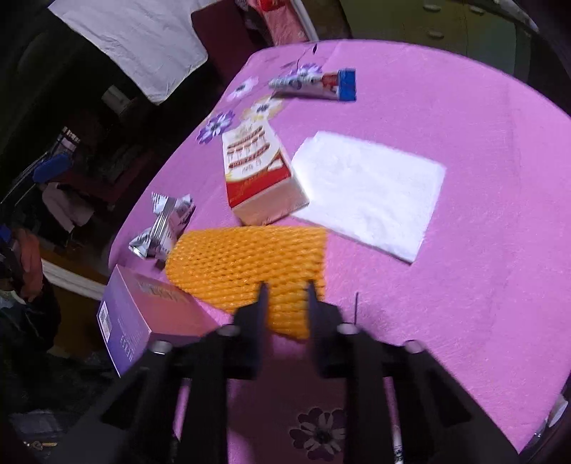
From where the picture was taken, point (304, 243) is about 14 cm away.
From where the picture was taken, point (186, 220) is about 23 cm away.
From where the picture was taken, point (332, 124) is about 20 cm away.
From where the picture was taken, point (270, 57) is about 34 cm away.
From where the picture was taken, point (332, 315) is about 9 cm away.
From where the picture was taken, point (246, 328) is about 8 cm away.
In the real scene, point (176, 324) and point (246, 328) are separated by 6 cm, point to point.
